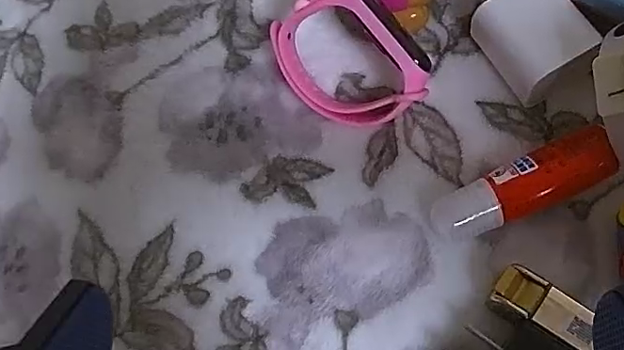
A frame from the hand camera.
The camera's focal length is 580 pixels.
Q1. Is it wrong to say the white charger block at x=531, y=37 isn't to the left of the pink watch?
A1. no

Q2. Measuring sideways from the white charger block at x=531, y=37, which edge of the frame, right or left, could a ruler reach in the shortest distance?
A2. right

